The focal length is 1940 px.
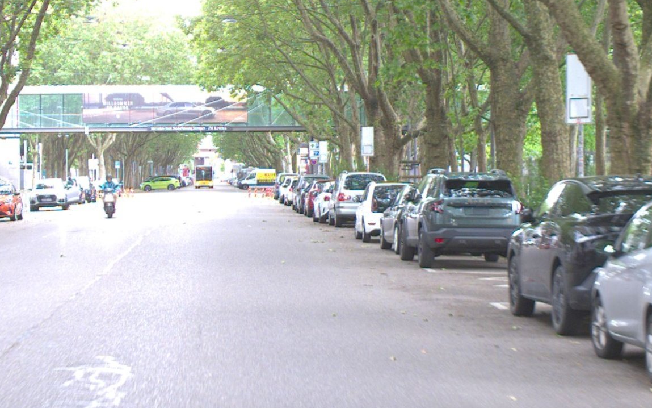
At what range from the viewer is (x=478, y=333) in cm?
2062

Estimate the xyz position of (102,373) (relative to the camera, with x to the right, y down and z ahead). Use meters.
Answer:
(-1.80, 1.35, 15.59)

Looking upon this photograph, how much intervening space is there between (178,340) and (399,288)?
931 cm

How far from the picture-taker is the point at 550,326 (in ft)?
70.1

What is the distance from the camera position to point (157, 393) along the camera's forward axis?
46.4 ft

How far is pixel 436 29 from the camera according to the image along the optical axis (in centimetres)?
5656

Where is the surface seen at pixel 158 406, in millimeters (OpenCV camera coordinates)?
(-1155, 1380, 13325)

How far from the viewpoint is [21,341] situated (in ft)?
59.9

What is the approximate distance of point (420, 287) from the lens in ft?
92.9

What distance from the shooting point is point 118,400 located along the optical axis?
537 inches

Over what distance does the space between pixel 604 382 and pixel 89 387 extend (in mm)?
4328

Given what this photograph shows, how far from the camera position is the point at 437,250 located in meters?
33.4

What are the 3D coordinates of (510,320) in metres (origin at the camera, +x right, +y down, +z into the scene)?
(2.09, 1.32, 22.22)

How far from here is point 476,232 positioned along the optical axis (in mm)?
32752
